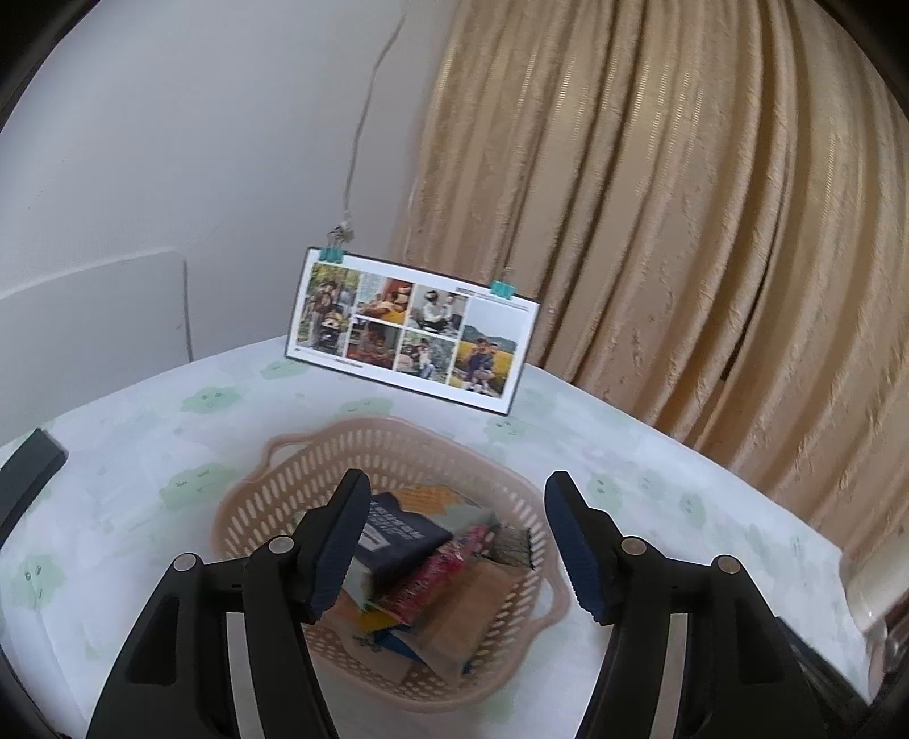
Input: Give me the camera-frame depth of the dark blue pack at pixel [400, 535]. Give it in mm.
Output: 163 mm
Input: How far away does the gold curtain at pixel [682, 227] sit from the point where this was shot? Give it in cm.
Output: 67.0 cm
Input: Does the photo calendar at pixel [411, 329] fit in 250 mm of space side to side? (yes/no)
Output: Yes
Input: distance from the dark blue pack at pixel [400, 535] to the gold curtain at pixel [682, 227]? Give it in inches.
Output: 35.8 in
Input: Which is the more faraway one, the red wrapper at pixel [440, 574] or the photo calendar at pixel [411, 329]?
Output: The photo calendar
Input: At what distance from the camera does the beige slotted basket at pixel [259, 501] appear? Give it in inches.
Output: 6.5 in
